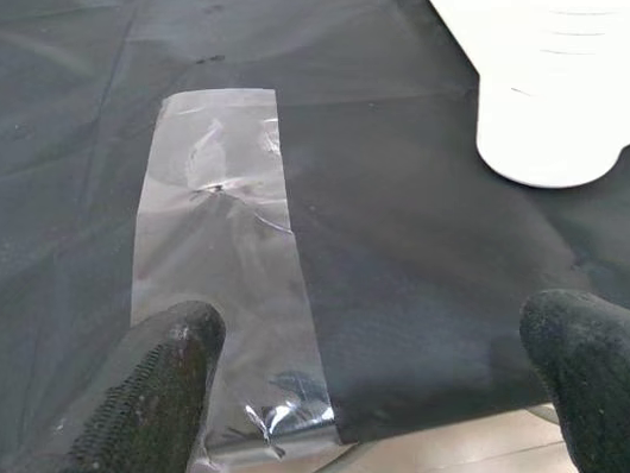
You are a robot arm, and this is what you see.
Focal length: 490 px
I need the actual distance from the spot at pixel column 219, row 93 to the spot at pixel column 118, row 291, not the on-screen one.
My estimate is 14.2 centimeters.
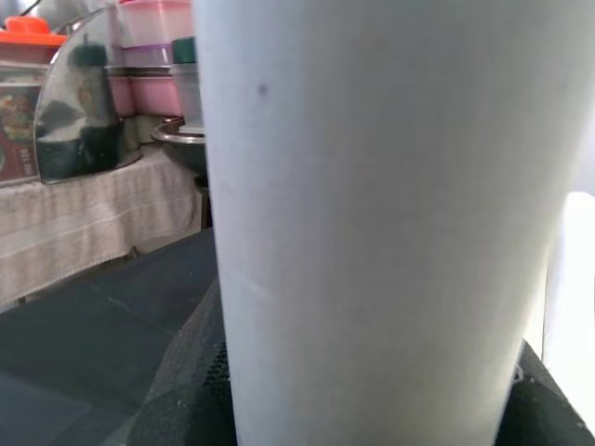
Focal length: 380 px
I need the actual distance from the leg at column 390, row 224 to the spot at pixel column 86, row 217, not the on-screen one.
My estimate is 88.7 centimeters.
